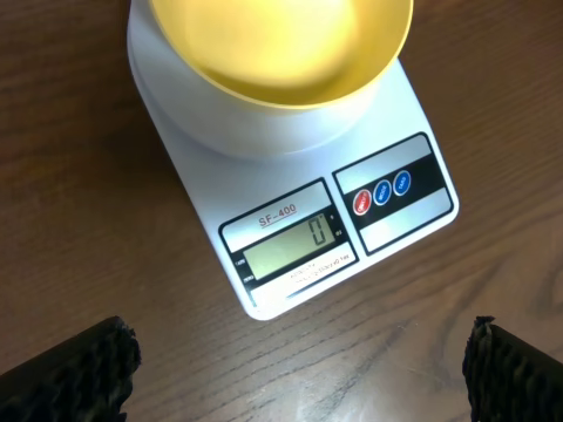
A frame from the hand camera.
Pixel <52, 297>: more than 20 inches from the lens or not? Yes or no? no
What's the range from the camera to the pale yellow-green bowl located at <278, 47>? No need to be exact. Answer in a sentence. The camera is 8 inches from the pale yellow-green bowl located at <278, 47>.
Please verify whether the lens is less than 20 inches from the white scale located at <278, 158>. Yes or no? yes
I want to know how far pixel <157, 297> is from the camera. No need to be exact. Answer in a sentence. I'd estimate 9 inches.
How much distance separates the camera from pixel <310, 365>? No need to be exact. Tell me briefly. Estimated at 9 inches.
